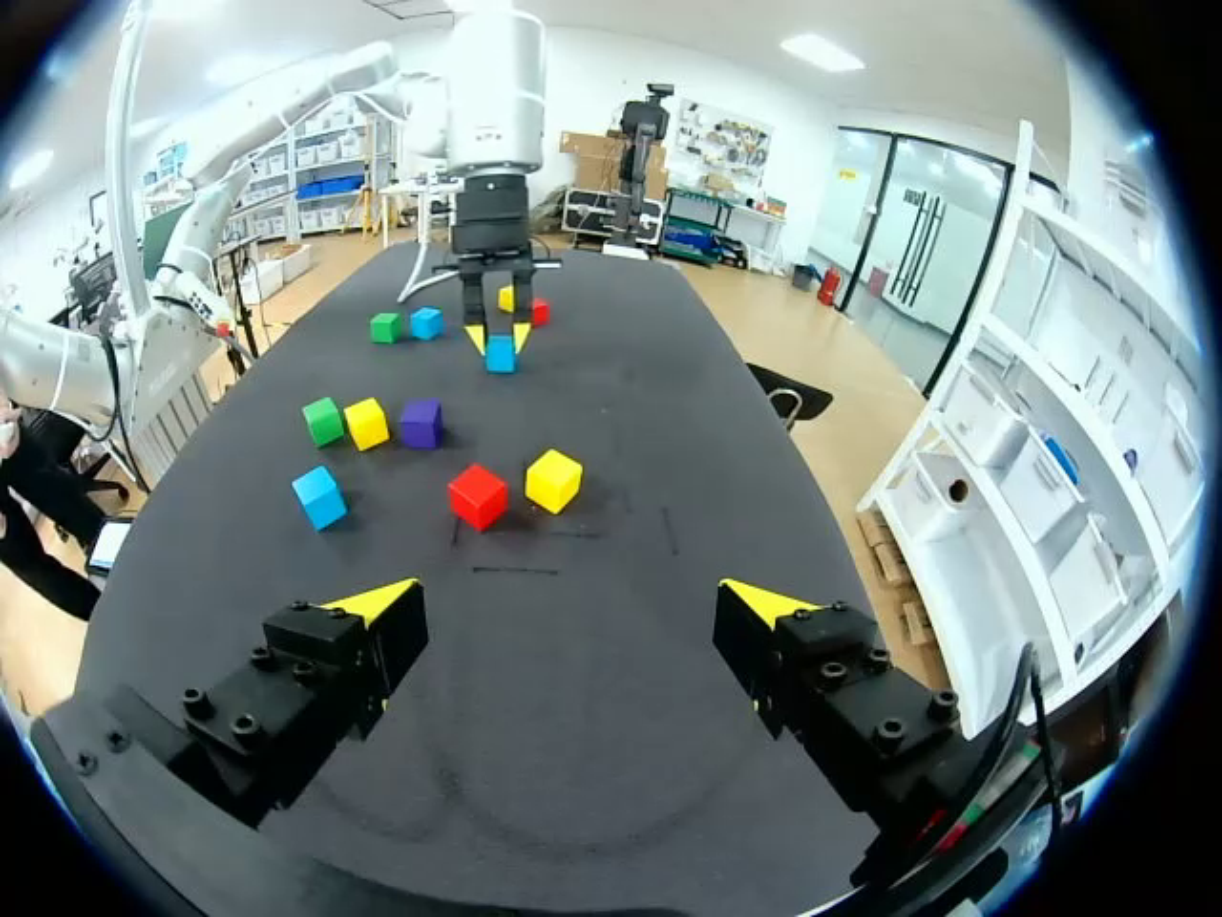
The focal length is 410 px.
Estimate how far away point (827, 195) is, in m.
3.676
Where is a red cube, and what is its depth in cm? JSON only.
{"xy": [478, 491], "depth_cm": 27.1}
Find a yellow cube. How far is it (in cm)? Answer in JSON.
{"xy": [554, 478], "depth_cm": 29.2}
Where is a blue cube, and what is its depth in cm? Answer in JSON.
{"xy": [316, 488], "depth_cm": 24.5}
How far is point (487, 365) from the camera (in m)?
0.435
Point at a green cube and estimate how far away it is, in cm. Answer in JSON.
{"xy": [325, 419], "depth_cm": 30.4}
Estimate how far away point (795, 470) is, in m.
0.380
